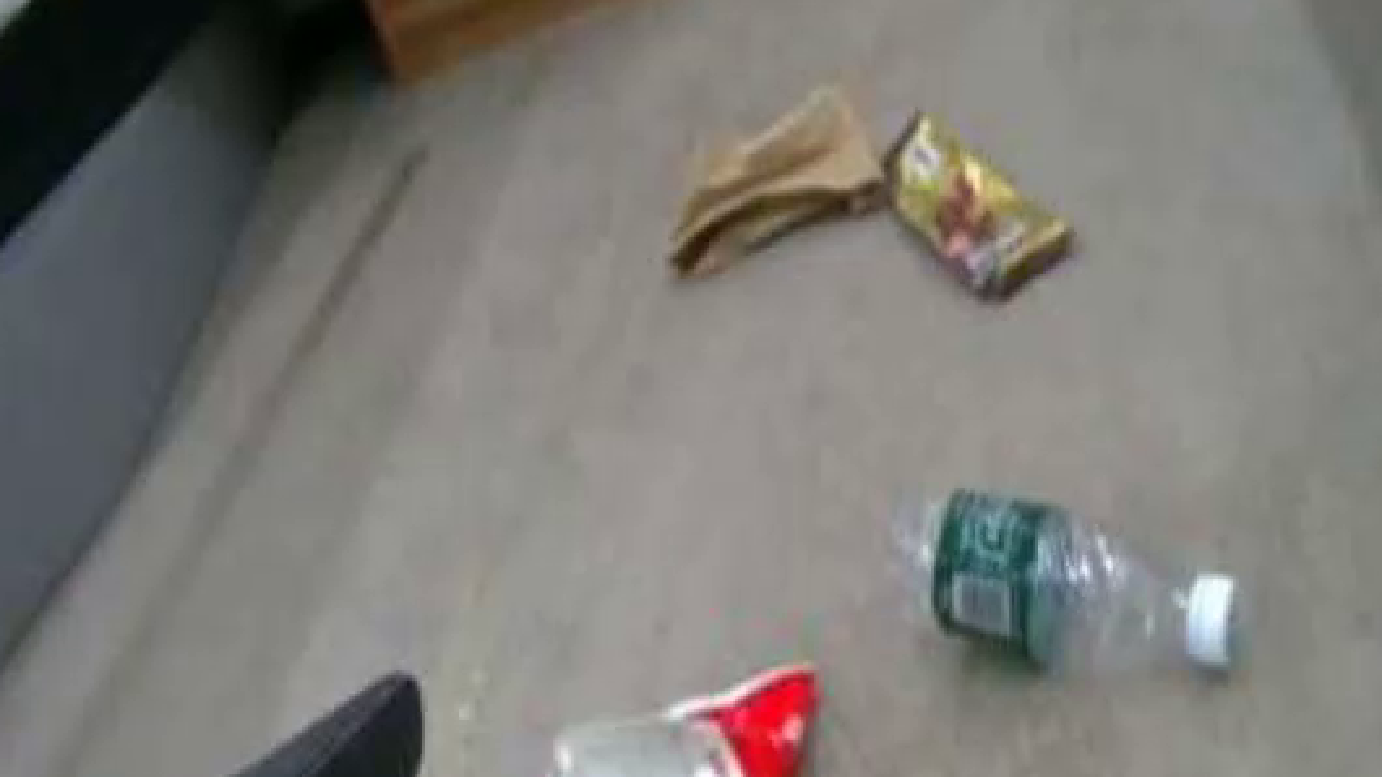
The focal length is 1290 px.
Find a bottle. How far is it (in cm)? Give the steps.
Location: (1059, 580)
Opposite edges: (898, 531), (1235, 659)
Apparent size = sqrt((1235 - 898)^2 + (659 - 531)^2) = 360 px
Physical size: about 17.6 cm
Depth = focal length * physical size / apparent size = 1290 * 17.6 / 360 = 63.1 cm
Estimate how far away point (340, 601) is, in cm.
95.9
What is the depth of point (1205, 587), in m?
0.609
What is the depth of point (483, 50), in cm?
170.9
